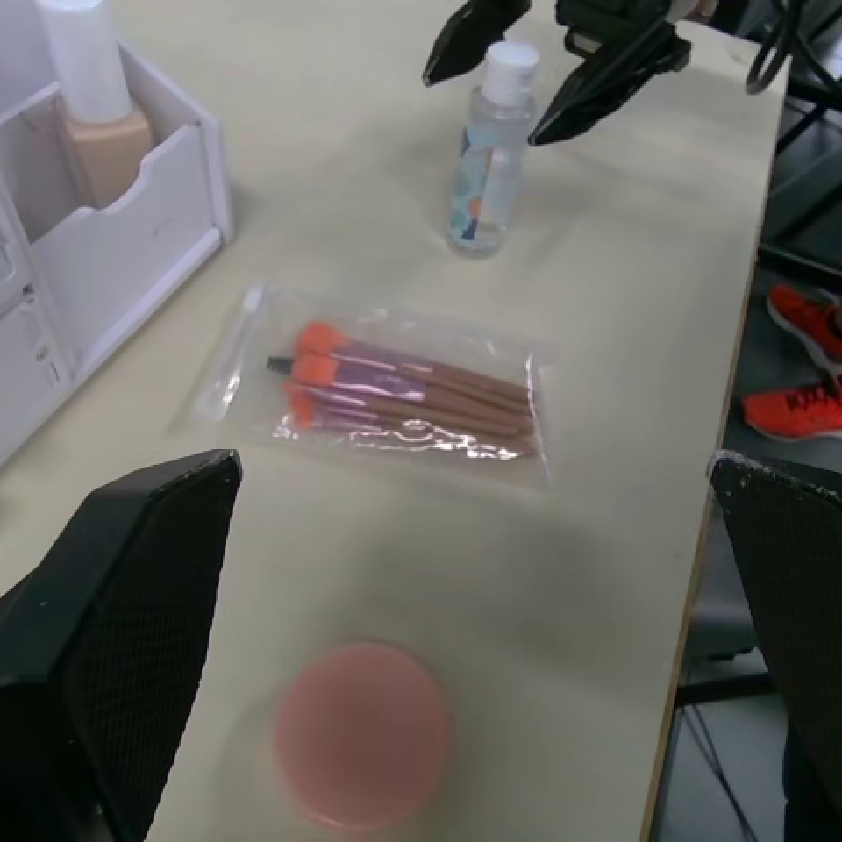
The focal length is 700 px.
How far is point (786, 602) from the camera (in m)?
0.081
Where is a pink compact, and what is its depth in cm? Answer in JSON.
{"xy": [363, 728], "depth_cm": 20.2}
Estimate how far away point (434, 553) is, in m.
0.255
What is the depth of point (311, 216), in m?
0.377
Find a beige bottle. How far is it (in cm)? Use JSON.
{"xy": [102, 127], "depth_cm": 27.7}
